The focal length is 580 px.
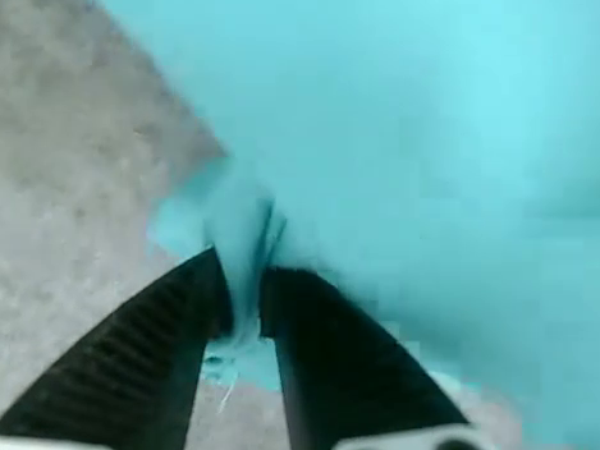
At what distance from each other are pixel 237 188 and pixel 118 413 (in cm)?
6.0

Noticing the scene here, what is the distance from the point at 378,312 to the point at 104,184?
76 mm

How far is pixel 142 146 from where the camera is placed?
0.427 feet

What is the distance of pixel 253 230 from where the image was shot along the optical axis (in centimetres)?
13.7

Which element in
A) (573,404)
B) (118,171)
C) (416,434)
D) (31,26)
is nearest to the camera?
(416,434)

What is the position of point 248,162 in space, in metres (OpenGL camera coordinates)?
(-0.012, 0.014, -0.131)

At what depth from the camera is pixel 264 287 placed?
13.4 centimetres

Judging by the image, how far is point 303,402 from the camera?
0.308 feet

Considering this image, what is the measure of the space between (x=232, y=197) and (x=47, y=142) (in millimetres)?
44

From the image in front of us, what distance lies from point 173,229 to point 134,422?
6.1 centimetres

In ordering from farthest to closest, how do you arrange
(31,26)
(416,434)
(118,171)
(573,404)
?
(573,404)
(118,171)
(31,26)
(416,434)

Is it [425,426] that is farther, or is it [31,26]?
[31,26]

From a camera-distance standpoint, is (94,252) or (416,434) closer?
(416,434)

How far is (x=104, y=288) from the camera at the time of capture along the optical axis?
15.5cm

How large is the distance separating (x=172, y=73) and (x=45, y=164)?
0.039 metres

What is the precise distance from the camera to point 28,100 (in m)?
0.123

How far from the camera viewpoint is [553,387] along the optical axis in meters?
0.170

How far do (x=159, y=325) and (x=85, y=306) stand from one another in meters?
0.061

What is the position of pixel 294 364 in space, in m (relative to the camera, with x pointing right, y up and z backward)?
(-0.001, -0.024, -0.103)

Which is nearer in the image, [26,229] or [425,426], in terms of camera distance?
[425,426]

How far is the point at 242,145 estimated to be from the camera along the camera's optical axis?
5.07 inches

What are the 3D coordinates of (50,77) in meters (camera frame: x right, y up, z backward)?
(-0.053, 0.031, -0.120)

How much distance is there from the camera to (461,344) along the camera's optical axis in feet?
0.526
